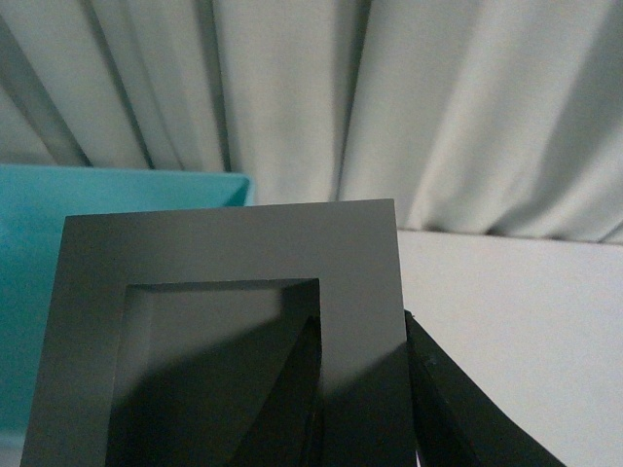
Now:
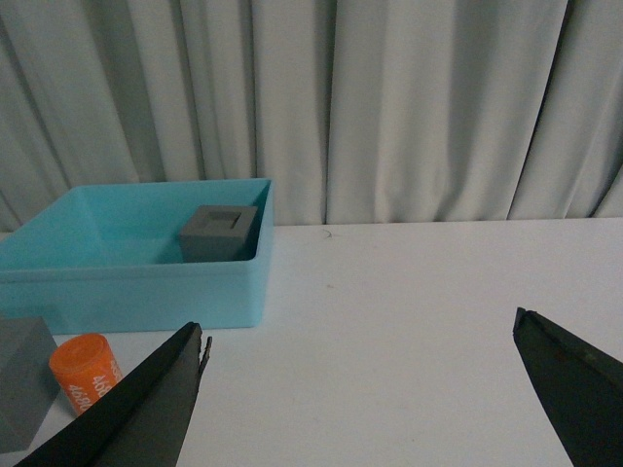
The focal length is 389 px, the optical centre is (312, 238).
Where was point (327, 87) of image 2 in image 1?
[359, 29]
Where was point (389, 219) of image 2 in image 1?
[428, 224]
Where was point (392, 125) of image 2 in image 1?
[467, 107]
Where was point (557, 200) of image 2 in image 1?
out of view
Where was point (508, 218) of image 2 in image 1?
[602, 241]
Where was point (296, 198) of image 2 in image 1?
[292, 192]
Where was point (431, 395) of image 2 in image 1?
out of view
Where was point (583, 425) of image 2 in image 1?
on the gripper
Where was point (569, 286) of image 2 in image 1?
out of view
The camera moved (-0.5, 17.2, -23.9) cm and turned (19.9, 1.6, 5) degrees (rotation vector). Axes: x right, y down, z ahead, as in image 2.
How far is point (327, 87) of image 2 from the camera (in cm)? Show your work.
Same point in image 1: (359, 29)
Lens distortion: small
Without the rotation = (359, 29) rotated by (-19.9, -1.6, -5) degrees = (333, 179)
Shift in y = 179 - 87 = 92 px
Pixels from centre = 179 - 238 = -59 px
Depth = (focal length · move down - pixels from centre · move ahead) / shift = (389 · 17.2 - (-59) · (-23.9)) / 92 = (6690.8 - 1410.1) / 92 = 5280.7 / 92 = 57.4 cm
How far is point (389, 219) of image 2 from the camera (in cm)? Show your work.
Same point in image 1: (428, 224)
Lens distortion: small
Without the rotation = (428, 224) rotated by (-19.9, -1.6, -5) degrees = (425, 352)
Shift in y = 352 - 219 = 133 px
Pixels from centre = 352 - 238 = 114 px
Depth = (focal length · move down - pixels from centre · move ahead) / shift = (389 · 17.2 - 114 · (-23.9)) / 133 = (6690.8 - (-2724.6)) / 133 = 9415.4 / 133 = 70.8 cm
